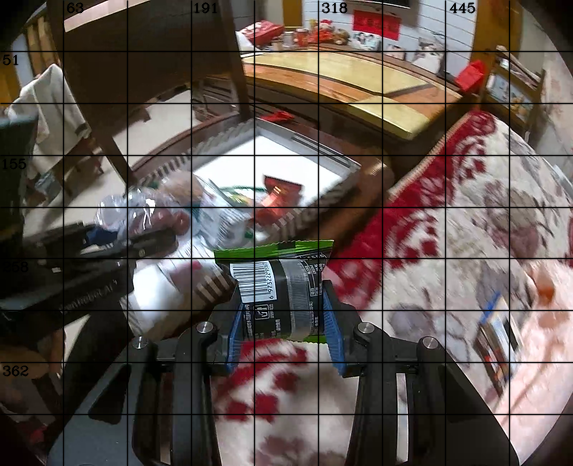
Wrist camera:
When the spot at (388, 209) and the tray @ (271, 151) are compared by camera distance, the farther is the tray @ (271, 151).
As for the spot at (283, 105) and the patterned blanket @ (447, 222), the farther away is the spot at (283, 105).
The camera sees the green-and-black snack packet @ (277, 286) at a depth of 9.8 cm.
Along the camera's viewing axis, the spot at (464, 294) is 20.2 cm out.
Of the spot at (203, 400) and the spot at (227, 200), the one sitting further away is the spot at (227, 200).
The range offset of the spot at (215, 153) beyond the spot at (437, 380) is 31.1 cm.
